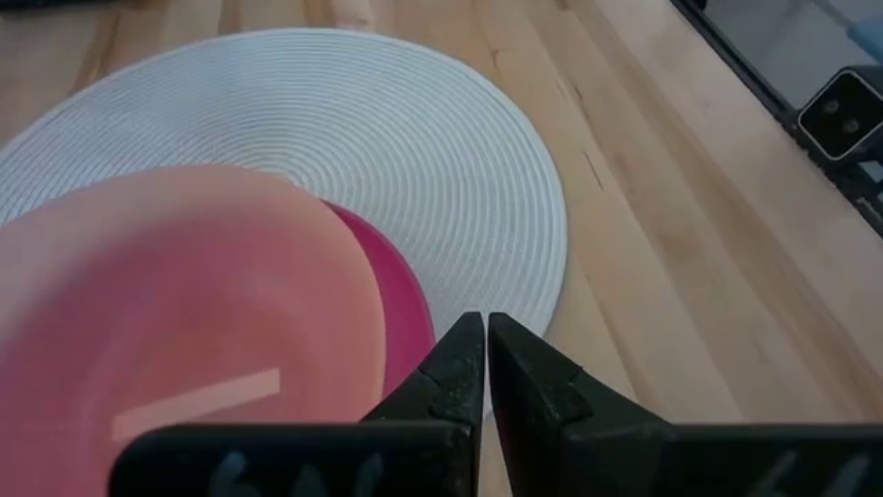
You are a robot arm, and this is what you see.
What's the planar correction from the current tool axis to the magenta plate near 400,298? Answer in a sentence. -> The in-plane displacement from the gripper axis to the magenta plate near 400,298 amounts to 3 centimeters to the left and 4 centimeters down.
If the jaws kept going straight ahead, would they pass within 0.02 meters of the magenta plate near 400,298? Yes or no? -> No.
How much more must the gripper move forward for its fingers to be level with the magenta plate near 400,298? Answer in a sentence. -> Depth-wise, along the approach, the magenta plate near 400,298 lies in front of the fingers by 11 centimeters.
